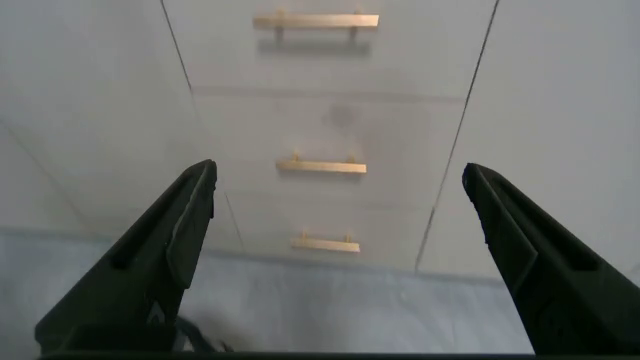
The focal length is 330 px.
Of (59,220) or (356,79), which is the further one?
(59,220)

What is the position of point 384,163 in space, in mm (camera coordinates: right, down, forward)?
(109, -24, 540)

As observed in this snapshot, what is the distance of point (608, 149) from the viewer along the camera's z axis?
1.562 ft

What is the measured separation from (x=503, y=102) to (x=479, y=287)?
0.480m

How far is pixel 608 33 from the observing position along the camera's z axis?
367 millimetres

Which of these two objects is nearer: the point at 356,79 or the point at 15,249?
the point at 356,79

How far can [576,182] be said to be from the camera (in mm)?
526

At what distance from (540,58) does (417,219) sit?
335 mm

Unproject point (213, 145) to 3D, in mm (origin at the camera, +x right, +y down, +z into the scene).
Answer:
(-177, -55, 553)

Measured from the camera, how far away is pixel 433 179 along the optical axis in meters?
0.554

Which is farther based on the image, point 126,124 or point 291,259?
point 291,259

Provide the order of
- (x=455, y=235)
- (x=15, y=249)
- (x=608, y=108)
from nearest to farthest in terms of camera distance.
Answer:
(x=608, y=108), (x=455, y=235), (x=15, y=249)

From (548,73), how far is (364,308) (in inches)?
22.37

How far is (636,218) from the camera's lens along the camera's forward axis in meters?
0.574

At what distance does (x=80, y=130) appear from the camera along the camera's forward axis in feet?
1.858

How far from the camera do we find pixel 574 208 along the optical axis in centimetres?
56.9

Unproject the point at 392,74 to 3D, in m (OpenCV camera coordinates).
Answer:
(0.097, -0.136, 0.429)

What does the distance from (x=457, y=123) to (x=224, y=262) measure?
0.631 metres

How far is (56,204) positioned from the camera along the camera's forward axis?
2.444 ft

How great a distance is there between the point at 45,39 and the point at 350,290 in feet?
2.329

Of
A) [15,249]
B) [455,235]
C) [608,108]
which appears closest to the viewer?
[608,108]

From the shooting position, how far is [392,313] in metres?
0.725

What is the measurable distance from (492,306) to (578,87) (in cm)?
50.4
